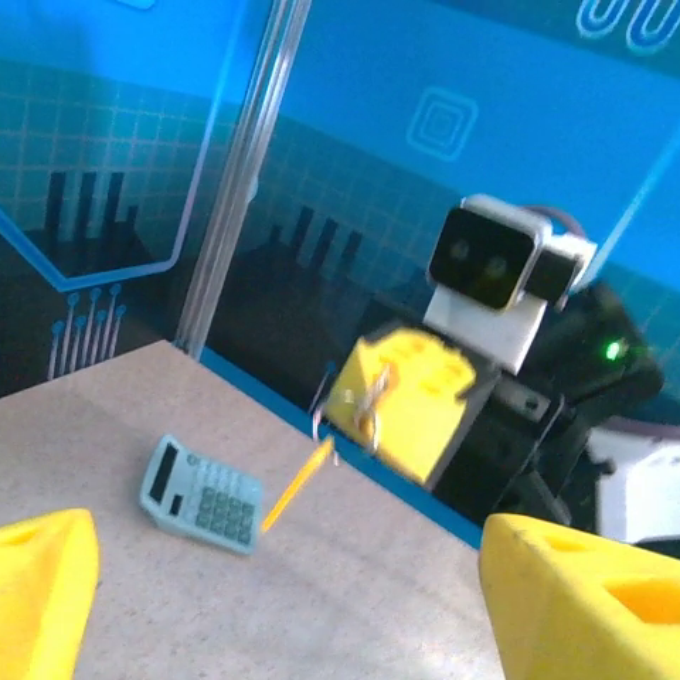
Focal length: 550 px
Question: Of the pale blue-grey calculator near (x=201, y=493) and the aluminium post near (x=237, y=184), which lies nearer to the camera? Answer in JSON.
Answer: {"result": "pale blue-grey calculator"}

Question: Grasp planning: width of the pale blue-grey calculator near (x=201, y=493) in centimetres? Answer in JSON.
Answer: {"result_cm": 14.7}

